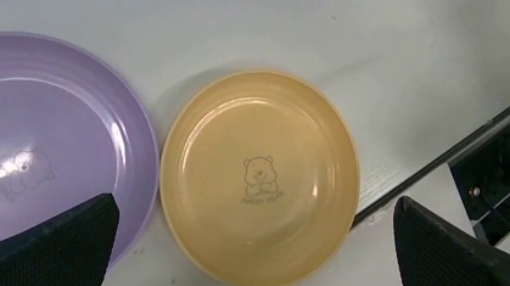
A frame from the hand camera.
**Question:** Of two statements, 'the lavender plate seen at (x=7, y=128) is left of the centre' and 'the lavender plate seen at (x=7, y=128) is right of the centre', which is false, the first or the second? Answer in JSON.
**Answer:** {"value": "the second"}

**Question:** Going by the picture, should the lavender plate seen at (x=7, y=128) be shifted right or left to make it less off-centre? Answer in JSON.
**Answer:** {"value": "right"}

